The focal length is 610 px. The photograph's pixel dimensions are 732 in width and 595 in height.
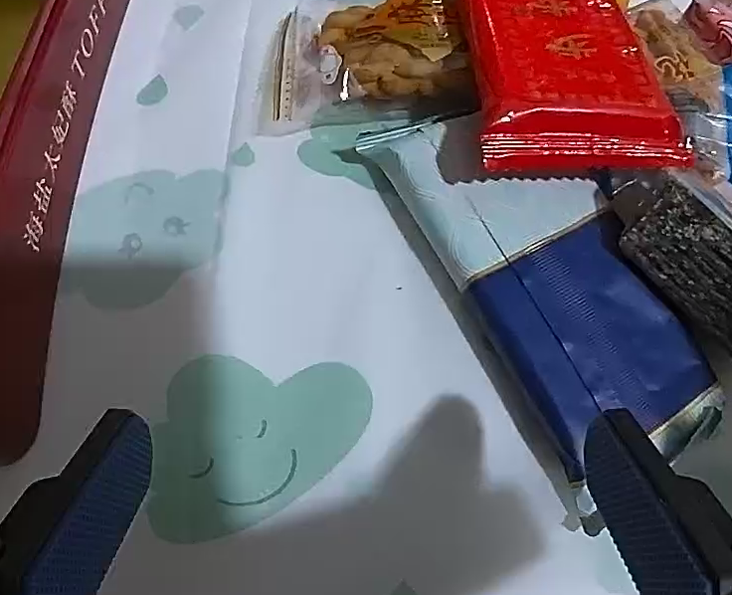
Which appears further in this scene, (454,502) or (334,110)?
(334,110)

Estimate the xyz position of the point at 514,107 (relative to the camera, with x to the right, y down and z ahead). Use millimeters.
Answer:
(38, -48, 149)

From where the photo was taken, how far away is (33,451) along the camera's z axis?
0.152 m

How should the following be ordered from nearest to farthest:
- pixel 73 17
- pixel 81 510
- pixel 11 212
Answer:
pixel 81 510
pixel 11 212
pixel 73 17

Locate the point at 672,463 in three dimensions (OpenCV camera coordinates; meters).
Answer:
(0.087, 0.049, 0.156)

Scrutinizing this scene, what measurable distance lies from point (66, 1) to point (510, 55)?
0.446 ft

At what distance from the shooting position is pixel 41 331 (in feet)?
0.520

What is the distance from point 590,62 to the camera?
0.522 ft

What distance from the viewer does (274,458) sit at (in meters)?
0.156

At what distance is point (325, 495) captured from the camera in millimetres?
153

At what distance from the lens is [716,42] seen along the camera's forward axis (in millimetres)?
183

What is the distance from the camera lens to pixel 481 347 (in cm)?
16.8

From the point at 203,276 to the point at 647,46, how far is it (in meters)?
0.169

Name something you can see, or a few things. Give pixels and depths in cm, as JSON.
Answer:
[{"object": "snacks", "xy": [557, 52], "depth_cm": 16.0}]

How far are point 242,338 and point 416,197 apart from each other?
6.2cm

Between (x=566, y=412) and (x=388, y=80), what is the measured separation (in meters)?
0.110

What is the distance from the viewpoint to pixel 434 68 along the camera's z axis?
177mm

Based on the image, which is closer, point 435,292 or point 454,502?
point 454,502
